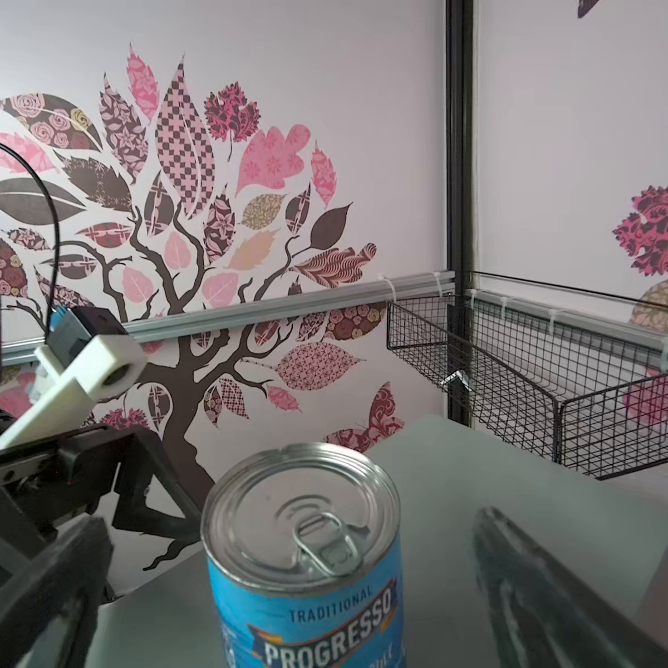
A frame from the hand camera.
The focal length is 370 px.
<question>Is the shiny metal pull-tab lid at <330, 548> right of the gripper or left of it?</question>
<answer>Right.</answer>
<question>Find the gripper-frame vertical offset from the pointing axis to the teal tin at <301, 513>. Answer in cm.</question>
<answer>Down by 5.0cm.</answer>
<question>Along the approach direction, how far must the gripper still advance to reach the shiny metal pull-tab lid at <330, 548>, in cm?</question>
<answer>2.6cm.</answer>
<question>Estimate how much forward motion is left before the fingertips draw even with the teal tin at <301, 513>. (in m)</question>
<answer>0.042m.</answer>
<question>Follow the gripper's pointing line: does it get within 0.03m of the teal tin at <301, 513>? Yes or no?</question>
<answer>No.</answer>
